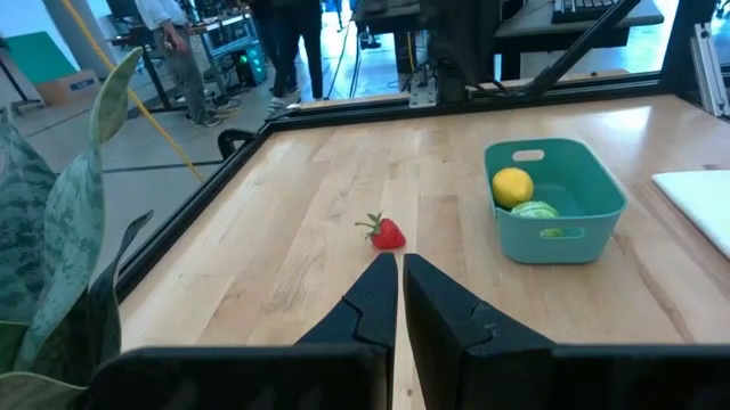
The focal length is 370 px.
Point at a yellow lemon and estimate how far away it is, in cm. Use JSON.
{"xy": [513, 187], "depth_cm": 38.3}
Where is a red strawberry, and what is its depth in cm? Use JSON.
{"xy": [386, 237], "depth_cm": 37.1}
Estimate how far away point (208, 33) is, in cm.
365.9
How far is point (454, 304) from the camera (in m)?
0.07
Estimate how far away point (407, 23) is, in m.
1.04
